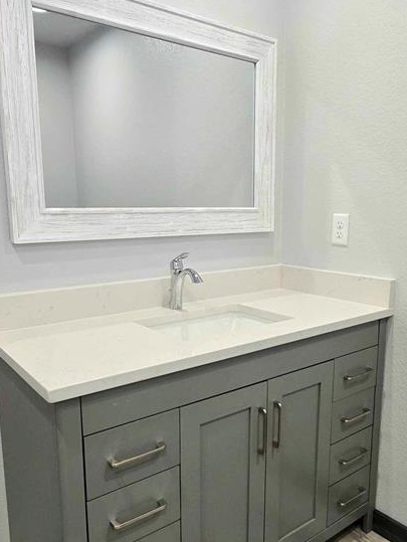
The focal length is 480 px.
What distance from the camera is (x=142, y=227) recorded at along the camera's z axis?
5.44 feet

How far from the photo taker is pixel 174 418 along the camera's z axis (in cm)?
117

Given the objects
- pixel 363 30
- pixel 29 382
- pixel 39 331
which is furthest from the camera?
pixel 363 30

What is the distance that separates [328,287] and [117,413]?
1.12 m

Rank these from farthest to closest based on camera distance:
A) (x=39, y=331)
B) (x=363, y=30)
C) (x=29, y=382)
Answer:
(x=363, y=30), (x=39, y=331), (x=29, y=382)

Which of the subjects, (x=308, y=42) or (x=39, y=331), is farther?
(x=308, y=42)

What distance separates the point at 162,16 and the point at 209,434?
1330mm

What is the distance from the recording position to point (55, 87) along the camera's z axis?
1454mm

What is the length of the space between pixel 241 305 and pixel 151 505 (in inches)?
32.2

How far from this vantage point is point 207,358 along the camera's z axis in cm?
119

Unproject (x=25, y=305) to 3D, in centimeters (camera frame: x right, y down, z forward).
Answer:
(-53, 10, 144)

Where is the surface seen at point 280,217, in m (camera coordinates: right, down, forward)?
(0.33, -0.23, 2.08)

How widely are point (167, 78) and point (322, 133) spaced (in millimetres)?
626

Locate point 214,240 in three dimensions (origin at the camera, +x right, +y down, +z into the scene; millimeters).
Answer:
(43, -115, 1873)

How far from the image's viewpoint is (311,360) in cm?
148

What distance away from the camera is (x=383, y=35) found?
1.66 m

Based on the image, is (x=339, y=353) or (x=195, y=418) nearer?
(x=195, y=418)

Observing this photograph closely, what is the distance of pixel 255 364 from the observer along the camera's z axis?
1330mm

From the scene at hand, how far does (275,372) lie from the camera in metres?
1.38

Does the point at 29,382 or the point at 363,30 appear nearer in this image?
the point at 29,382

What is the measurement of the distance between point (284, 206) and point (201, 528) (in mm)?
1307

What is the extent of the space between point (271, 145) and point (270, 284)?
1.88ft

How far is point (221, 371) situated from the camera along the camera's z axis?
1253 mm
